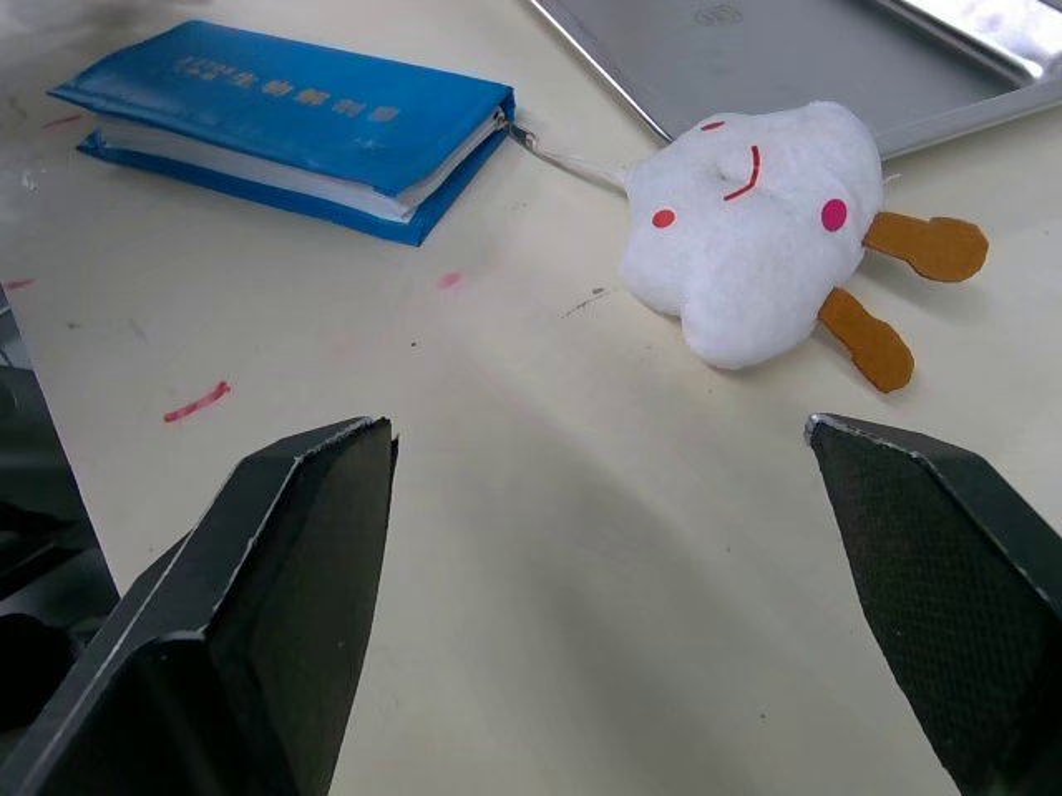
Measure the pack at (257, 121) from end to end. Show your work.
Actual span ≈ 17.9 cm
Endpoints: (65, 81), (479, 169)
Apparent span = sqrt((479 - 65)^2 + (169 - 81)^2) = 423 px
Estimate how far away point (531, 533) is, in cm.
17.0
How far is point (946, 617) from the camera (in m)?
0.069
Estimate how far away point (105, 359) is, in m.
0.211
